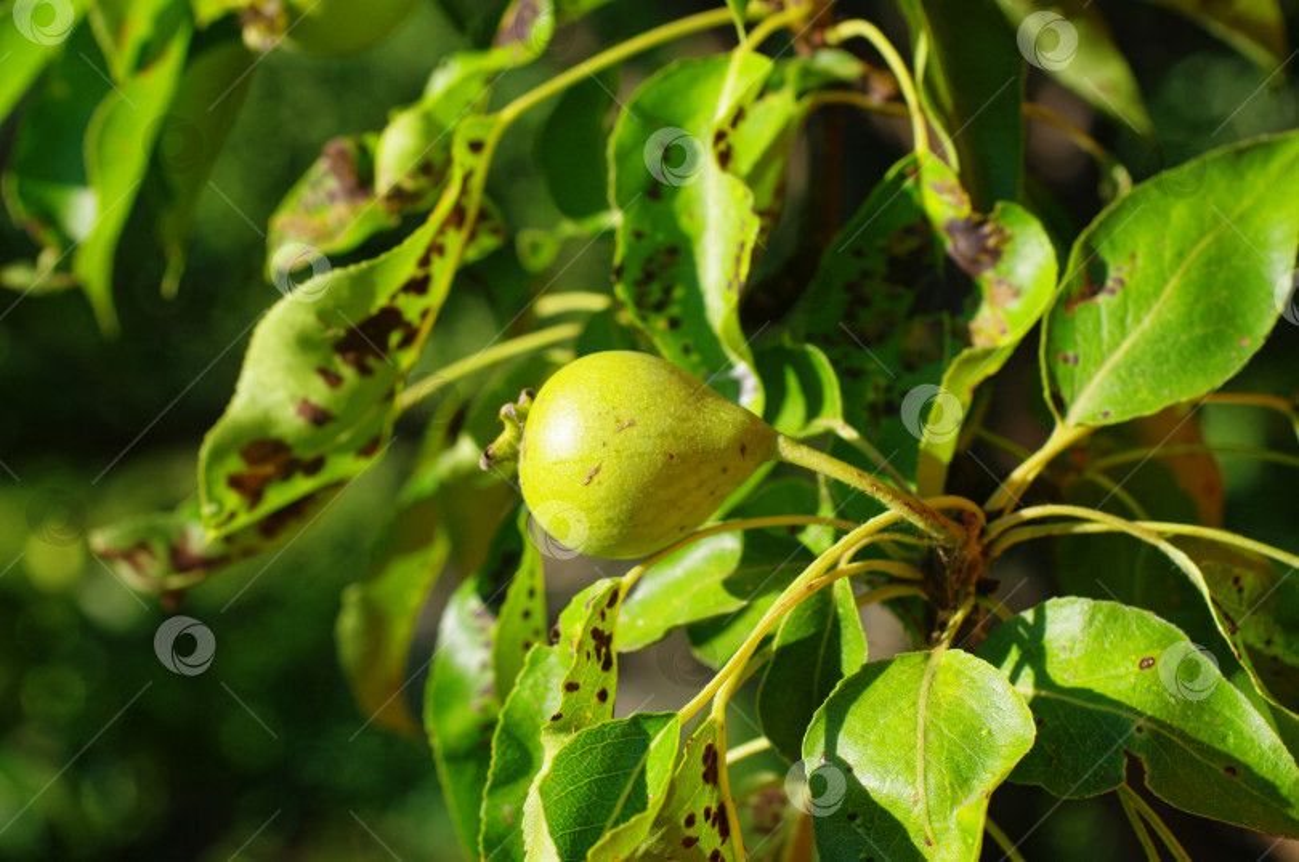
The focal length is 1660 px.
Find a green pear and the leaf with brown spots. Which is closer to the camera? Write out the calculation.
Green pear: pixel (627, 454), depth ~ 22.5 cm
Leaf with brown spots: pixel (337, 364), depth ~ 27.6 cm
Depths: 22.5 < 27.6
Closer to the camera: green pear
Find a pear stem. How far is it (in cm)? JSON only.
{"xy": [874, 491], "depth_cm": 23.6}
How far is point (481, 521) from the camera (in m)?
0.344
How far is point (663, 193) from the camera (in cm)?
27.7
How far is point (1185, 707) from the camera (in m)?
0.230
